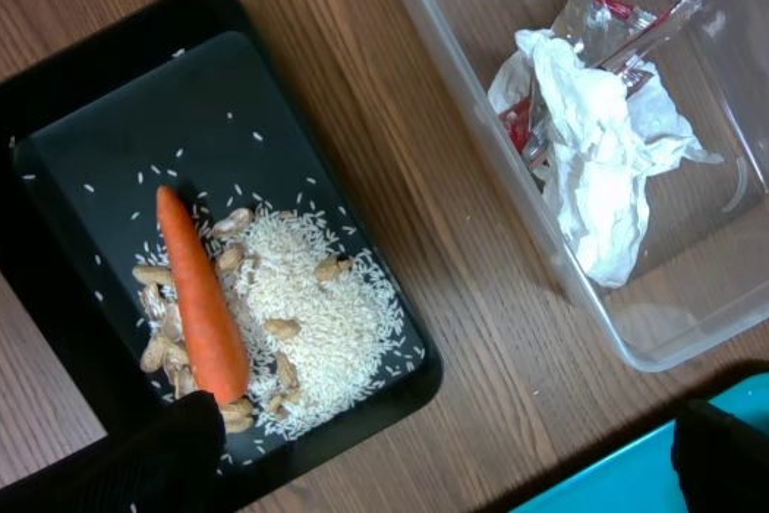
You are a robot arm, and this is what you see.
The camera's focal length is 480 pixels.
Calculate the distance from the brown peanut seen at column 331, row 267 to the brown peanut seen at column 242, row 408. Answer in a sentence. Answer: It's about 104 millimeters.
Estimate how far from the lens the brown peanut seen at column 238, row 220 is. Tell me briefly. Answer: 297 millimeters.
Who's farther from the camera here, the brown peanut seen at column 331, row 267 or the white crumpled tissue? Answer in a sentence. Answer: My answer is the brown peanut.
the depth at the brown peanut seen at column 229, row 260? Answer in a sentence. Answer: It's 294 millimeters away.
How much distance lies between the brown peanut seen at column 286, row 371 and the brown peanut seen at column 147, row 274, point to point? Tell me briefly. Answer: approx 105 millimeters
